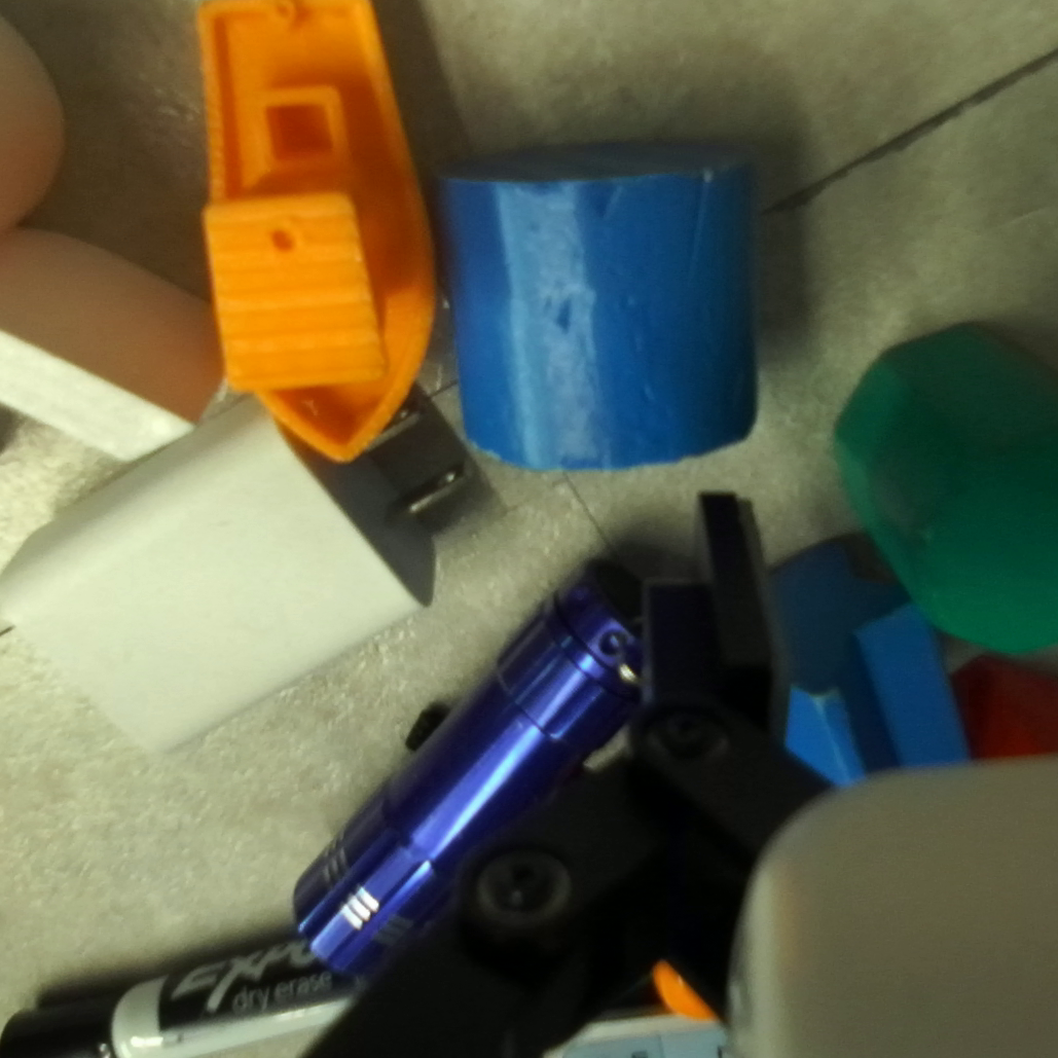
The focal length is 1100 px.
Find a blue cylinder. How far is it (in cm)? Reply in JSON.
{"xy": [596, 234], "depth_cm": 14.0}
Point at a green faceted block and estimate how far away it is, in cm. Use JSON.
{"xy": [1008, 488], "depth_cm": 15.1}
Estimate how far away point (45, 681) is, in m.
0.197
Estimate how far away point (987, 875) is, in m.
0.073
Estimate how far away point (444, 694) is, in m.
0.207
